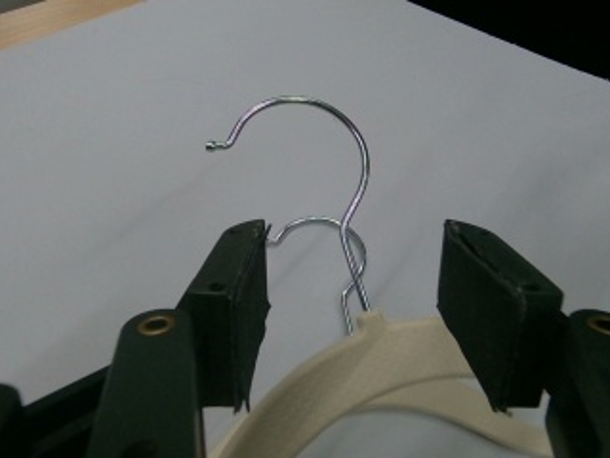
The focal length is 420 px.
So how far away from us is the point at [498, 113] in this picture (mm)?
303 millimetres

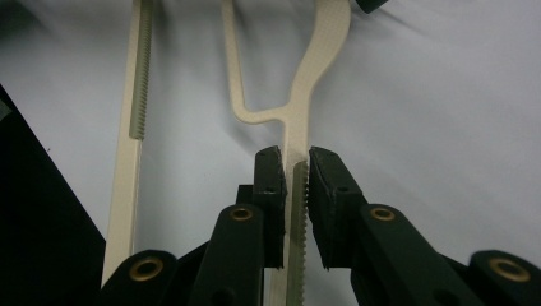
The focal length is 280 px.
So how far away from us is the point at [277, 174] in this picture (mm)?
85 millimetres

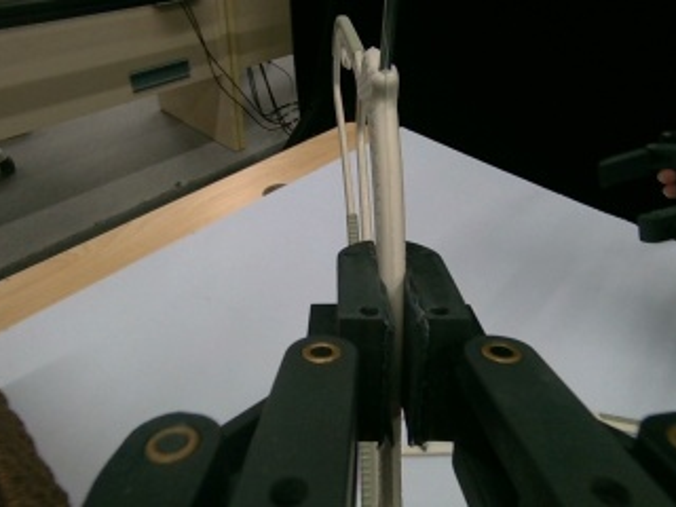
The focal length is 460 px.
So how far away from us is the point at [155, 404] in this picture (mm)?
364 millimetres

